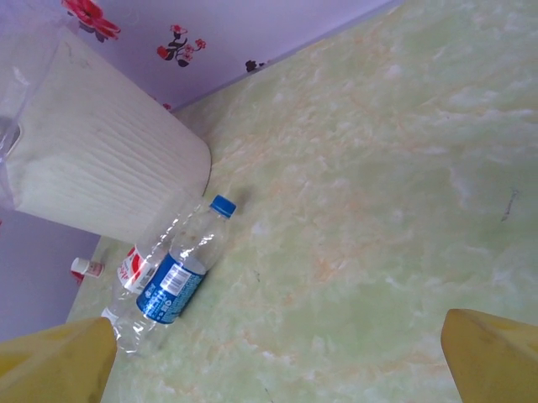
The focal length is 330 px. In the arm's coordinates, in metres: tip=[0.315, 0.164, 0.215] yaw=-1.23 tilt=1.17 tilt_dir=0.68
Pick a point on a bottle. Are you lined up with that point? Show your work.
Bottle: pixel (197, 248)
Spot straight below the gripper: (458, 386)
Offset right in the picture ≈ -0.243 m
Offset up in the picture ≈ 0.168 m
Picture right, in the arm's axes = (cos(yaw), sin(yaw)) = (cos(-1.23), sin(-1.23)) = (0.334, -0.942)
Picture up, in the arm's axes = (-sin(yaw), cos(yaw)) = (0.942, 0.334)
Move = offset right × picture right + offset up × picture up = -0.243 × (0.334, -0.942) + 0.168 × (0.942, 0.334) = (0.077, 0.285) m
Goal = tip + move = (0.315, 0.164) + (0.077, 0.285) = (0.392, 0.449) m
Distance to move = √(0.077² + 0.285²) = 0.295 m
Lined up (within 0.02 m)? 0.295 ≥ 0.02, so no
